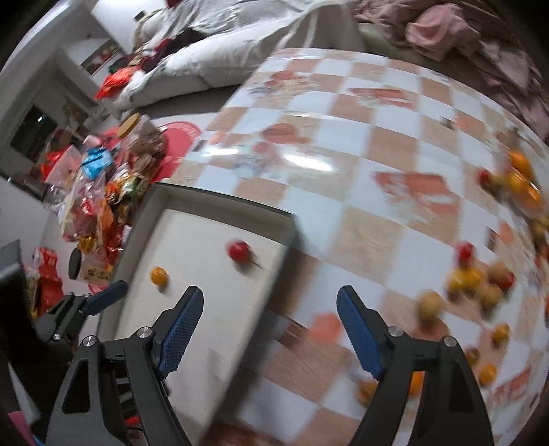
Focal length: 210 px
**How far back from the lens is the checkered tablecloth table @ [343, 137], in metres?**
Close to 0.233 m.

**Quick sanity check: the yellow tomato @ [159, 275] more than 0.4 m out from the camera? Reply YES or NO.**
NO

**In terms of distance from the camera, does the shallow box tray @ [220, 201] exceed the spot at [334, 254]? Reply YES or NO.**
YES

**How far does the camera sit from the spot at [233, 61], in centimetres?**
The spot at [233, 61] sits about 85.2 cm away.

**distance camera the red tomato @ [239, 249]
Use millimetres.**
Somewhere near 205 mm.

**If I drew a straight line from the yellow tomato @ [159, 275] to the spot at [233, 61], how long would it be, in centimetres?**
117.6 cm

